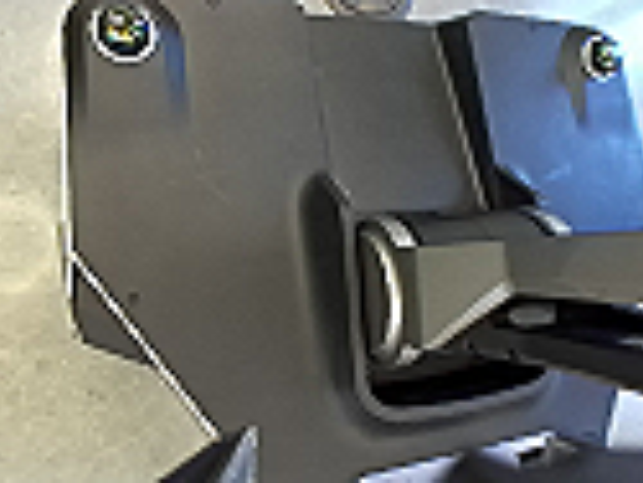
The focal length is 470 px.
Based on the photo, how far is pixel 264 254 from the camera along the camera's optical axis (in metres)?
0.409

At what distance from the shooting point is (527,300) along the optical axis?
0.987 feet

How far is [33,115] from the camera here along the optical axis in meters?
0.660

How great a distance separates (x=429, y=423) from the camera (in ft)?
1.405

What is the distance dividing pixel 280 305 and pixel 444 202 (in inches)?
8.80

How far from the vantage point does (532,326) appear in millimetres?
296

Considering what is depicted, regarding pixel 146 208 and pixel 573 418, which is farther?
pixel 573 418

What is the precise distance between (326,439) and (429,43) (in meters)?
0.462

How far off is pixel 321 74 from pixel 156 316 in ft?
0.997

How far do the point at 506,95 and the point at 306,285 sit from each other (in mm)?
326

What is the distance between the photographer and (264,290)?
1.322ft

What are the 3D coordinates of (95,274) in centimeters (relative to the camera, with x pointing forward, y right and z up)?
(37.1, -18.1, -2.7)

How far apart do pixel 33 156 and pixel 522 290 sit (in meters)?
0.669

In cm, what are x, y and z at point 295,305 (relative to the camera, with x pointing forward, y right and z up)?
(40.7, -2.2, -5.6)

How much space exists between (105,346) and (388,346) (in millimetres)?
242

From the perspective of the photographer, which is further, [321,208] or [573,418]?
[573,418]

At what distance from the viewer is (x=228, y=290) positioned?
396mm

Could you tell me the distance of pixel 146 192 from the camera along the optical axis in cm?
39.4

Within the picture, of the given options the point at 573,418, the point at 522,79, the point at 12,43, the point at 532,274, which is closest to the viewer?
the point at 532,274

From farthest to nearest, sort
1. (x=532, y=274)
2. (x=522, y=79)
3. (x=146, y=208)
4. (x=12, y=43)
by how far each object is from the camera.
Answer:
(x=12, y=43) → (x=522, y=79) → (x=146, y=208) → (x=532, y=274)

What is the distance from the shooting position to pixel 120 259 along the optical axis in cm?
37.9

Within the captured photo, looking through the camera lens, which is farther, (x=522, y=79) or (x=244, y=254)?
(x=522, y=79)

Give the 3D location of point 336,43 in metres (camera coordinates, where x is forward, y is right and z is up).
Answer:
(0.525, 0.017, 0.223)
